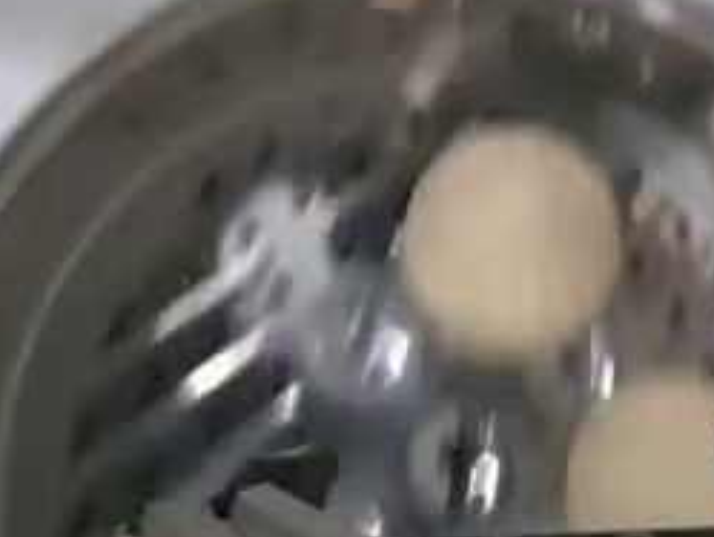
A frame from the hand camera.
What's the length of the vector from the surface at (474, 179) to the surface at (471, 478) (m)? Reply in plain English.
~0.096 metres
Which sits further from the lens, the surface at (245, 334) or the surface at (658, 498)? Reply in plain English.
The surface at (245, 334) is the farther one.
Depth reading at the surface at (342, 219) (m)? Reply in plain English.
It's about 0.331 metres away.
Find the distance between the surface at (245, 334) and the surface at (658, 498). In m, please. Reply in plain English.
Somewhere around 0.140 metres.
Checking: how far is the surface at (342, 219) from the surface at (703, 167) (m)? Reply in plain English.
About 0.129 metres, straight-line.
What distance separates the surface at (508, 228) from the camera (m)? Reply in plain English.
The depth is 0.289 metres.
